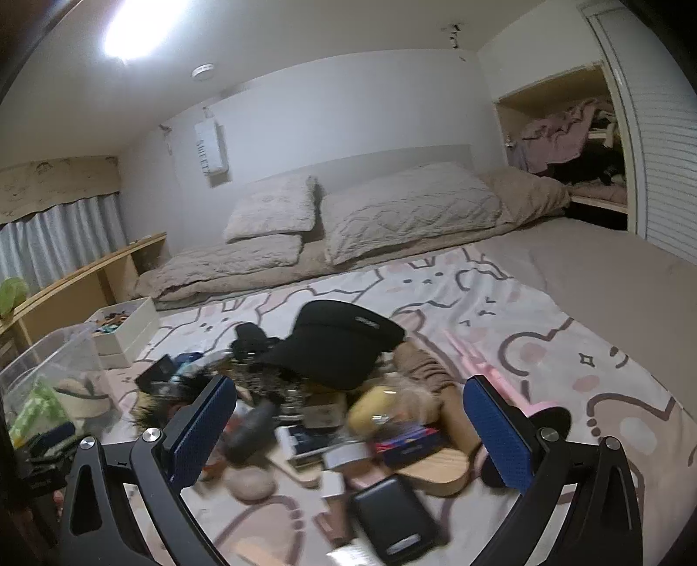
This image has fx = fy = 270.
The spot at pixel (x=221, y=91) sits 0.957 meters from the camera.
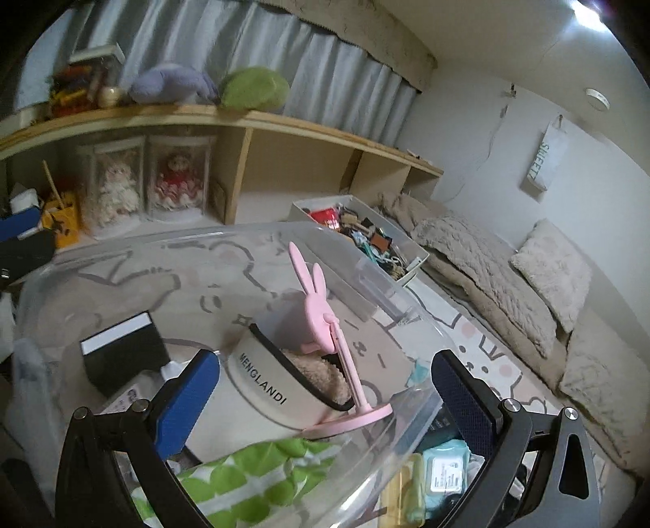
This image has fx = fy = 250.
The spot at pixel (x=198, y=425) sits 0.202 meters from the camera.
